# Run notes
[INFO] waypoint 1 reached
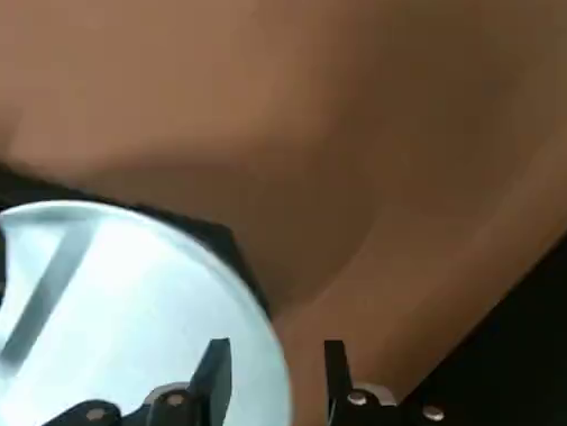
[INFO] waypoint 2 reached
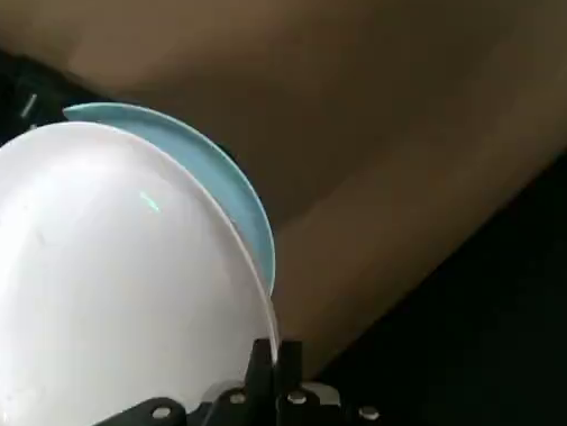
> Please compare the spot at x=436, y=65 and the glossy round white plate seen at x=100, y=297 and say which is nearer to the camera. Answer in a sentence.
Of the spot at x=436, y=65 and the glossy round white plate seen at x=100, y=297, the shallower in depth is the glossy round white plate seen at x=100, y=297.
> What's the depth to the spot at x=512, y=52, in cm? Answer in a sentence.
From where the picture was taken, the spot at x=512, y=52 is about 41.1 cm away.
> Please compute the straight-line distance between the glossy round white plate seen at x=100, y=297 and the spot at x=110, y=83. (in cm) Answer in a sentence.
The 3D distance between the glossy round white plate seen at x=100, y=297 and the spot at x=110, y=83 comes to 15.3 cm.
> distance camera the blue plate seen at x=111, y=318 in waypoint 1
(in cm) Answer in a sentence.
The camera is separated from the blue plate seen at x=111, y=318 in waypoint 1 by 24.5 cm.
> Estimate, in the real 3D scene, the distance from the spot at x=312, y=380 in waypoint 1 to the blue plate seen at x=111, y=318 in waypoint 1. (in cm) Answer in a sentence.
From the spot at x=312, y=380 in waypoint 1 to the blue plate seen at x=111, y=318 in waypoint 1 it is 29.3 cm.
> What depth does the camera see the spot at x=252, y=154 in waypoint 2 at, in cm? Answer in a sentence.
The spot at x=252, y=154 in waypoint 2 sits 36.3 cm from the camera.
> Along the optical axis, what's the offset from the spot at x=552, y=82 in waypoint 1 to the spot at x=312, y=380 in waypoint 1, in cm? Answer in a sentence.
Depth-wise, the spot at x=312, y=380 in waypoint 1 exceeds the spot at x=552, y=82 in waypoint 1 by 12.6 cm.
